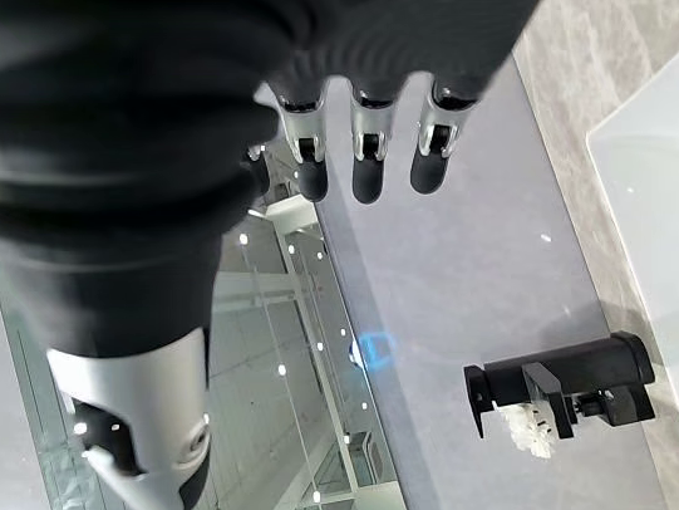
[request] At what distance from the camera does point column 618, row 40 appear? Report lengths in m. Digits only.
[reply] 0.347
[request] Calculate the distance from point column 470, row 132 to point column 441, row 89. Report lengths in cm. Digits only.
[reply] 47.1
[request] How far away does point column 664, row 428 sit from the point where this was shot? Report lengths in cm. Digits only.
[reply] 44.3
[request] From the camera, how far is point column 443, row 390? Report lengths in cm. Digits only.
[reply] 54.9
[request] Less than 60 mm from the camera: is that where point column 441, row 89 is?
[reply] no
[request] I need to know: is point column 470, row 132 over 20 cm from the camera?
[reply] yes
